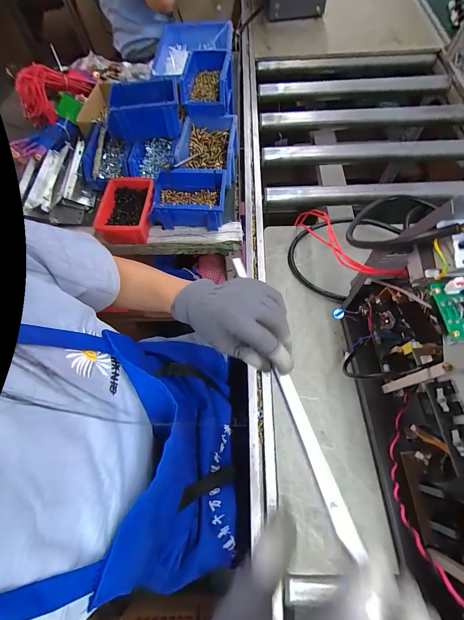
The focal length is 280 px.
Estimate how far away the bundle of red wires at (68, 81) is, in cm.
71.9
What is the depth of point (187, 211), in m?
0.55
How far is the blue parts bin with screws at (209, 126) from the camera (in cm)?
63.4
